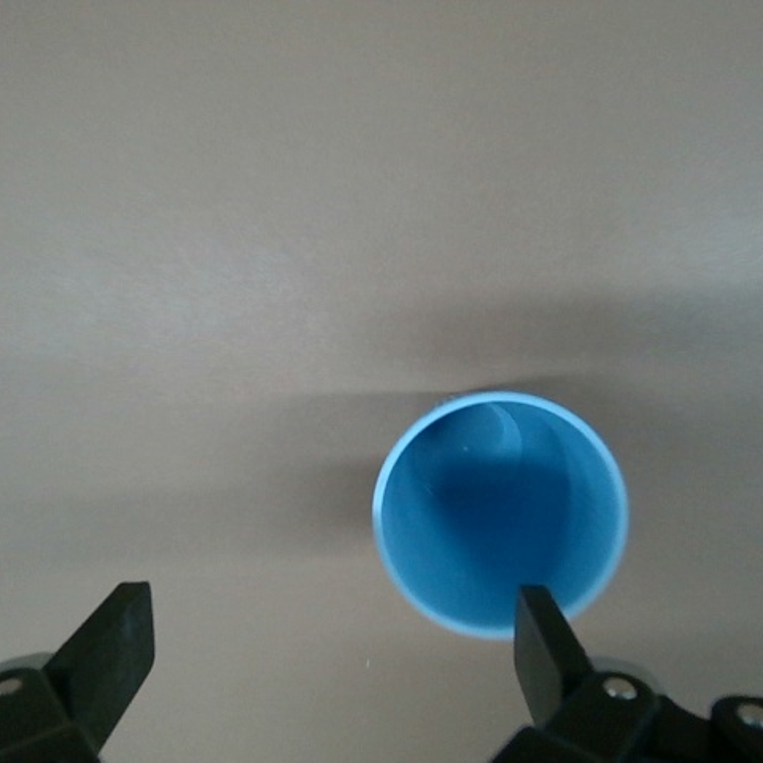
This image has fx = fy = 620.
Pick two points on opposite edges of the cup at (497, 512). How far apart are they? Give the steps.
True size: about 8.0 cm
Edges: (381, 552), (619, 471)
Size in the image = sqrt((619 - 381)^2 + (552 - 471)^2) = 251 px
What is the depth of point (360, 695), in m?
0.32
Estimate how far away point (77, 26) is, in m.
0.29
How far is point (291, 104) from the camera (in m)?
0.29
